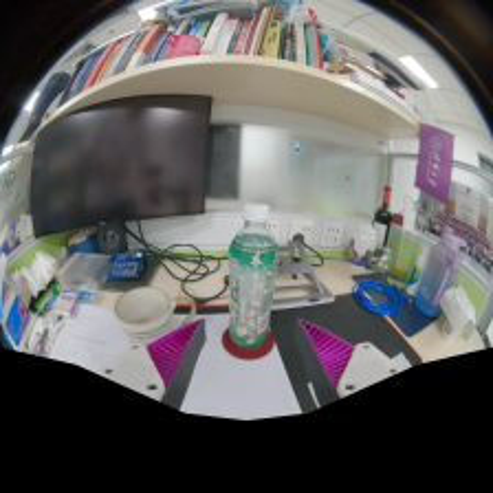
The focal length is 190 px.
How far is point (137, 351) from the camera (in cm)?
8.6
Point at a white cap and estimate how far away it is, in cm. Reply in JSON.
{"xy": [258, 212], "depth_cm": 20.8}
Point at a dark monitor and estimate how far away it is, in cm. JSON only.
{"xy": [146, 157], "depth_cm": 36.8}
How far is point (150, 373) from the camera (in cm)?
7.0
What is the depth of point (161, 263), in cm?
50.4
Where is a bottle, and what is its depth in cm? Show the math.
Position in the image: (254, 252)
Edge pixels: (229, 275), (276, 275)
Span in the image = 276 - 229 = 47 px
Physical span ~ 5.5 cm
Distance from the camera = focal length * physical span / span in the image = 190 * 5.5 / 47 = 22.2 cm
